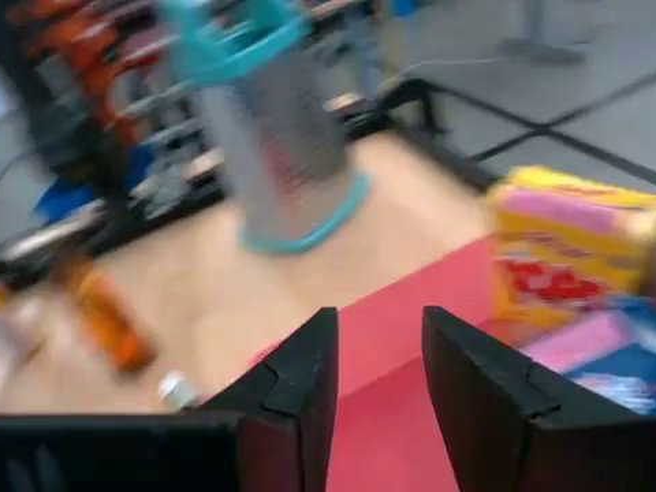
i need to know: does the yellow carton seen at x=565, y=260 go farther from the camera or closer to the camera when it's moved to the blue carton seen at x=636, y=357?
Closer
With the gripper not moving, is it right or left that the blue carton seen at x=636, y=357 must go in the image to align with it?
Left
In the frame, which way do you look from the blue carton seen at x=636, y=357 to find the yellow carton seen at x=565, y=260: down or up?
Up
If the goal is to move the gripper toward the yellow carton seen at x=565, y=260, is the correct sideways direction left or right?
Right
